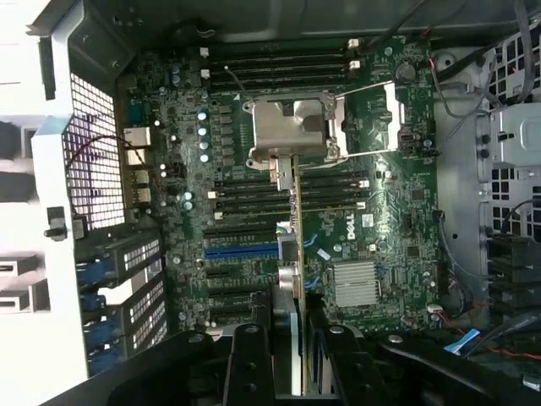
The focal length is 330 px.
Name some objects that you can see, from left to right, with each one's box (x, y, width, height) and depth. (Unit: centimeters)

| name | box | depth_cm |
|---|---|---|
| green computer motherboard | [119, 37, 323, 295] | 33.6 |
| silver heatsink | [334, 261, 46, 46] | 34.0 |
| black cable | [368, 0, 62, 48] | 28.1 |
| black cable | [437, 39, 64, 43] | 34.7 |
| black cable | [444, 280, 25, 39] | 34.8 |
| black cable | [462, 310, 79, 48] | 27.3 |
| black cable | [474, 87, 30, 20] | 33.4 |
| black cable | [500, 198, 41, 36] | 32.1 |
| black cable | [514, 0, 21, 104] | 25.7 |

